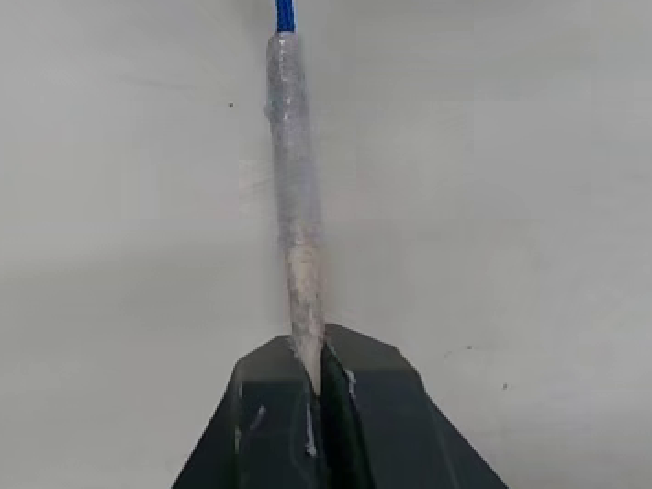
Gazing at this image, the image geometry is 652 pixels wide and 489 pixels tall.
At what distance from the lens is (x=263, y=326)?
0.109 m

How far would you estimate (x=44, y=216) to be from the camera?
0.116 m

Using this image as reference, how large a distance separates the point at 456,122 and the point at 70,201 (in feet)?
0.216

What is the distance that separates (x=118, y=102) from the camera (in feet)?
0.408

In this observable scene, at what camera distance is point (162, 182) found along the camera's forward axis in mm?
118

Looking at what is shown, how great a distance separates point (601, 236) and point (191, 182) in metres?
0.067

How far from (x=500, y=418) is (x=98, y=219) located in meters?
0.070

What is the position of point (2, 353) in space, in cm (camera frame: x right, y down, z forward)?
(-5.0, 1.7, 10.6)

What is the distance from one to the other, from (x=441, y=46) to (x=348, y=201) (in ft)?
0.116

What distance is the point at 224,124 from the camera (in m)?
0.122

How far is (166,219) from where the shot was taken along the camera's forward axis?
11.6cm

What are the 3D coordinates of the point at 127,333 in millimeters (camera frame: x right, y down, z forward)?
(-31, 14, 109)

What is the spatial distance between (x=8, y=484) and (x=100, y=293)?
0.032 m

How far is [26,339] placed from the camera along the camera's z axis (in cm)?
10.7

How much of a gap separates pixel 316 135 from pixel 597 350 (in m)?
0.055

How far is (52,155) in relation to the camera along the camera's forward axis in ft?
0.396

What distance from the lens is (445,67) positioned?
0.429 feet

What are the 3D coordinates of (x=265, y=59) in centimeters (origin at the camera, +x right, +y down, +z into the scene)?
(-1.1, -3.2, 12.7)
